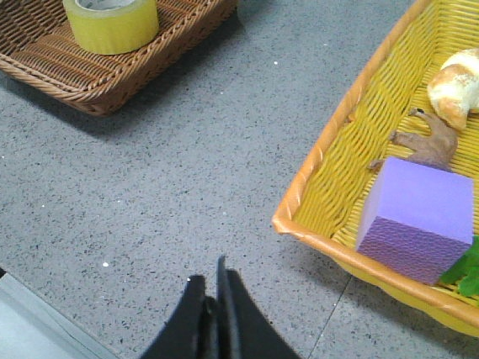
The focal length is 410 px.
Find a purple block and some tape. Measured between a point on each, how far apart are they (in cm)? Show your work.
Purple block: pixel (416, 227), depth ≈ 27.1 cm
Tape: pixel (107, 27), depth ≈ 48.2 cm
Gap in the image plane ≈ 32.9 cm
Depth gap = 48.2 − 27.1 = 21.1 cm
Distance = √(gap in the image plane² + depth gap²) = √(32.9² + 21.1²) = 39.1 cm
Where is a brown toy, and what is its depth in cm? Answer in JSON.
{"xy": [434, 150], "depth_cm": 35.7}
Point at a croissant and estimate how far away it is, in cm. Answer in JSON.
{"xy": [454, 88], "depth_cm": 39.2}
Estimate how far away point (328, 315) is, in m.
0.315
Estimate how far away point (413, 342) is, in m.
0.299
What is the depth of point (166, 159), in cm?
42.3
